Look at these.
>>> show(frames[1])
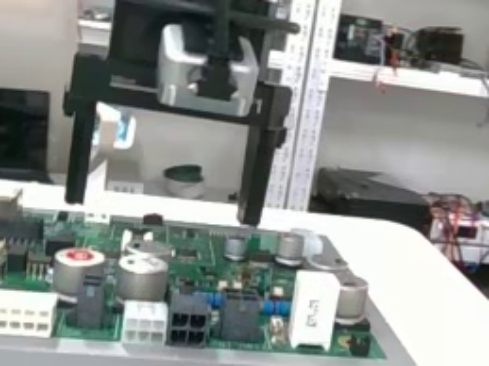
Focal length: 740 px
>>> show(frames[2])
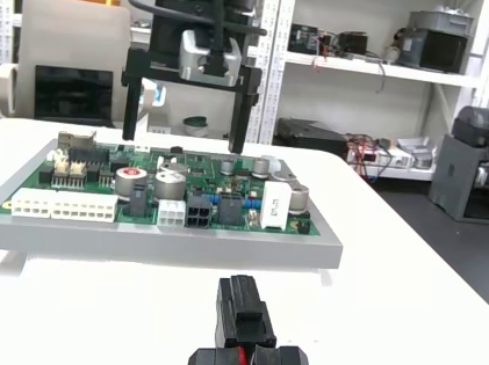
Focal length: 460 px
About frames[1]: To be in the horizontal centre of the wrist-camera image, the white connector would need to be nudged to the right.
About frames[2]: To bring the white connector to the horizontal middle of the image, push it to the right.
